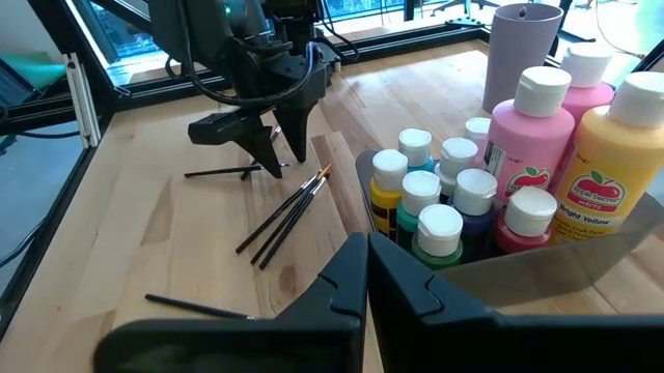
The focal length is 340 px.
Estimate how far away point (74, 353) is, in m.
0.275
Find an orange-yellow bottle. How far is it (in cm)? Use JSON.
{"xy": [616, 159], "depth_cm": 20.0}
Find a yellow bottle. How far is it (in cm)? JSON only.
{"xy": [390, 161], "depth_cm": 26.1}
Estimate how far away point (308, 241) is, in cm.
34.1
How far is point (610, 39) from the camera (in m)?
2.608
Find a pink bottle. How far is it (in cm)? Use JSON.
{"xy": [531, 127], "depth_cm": 21.3}
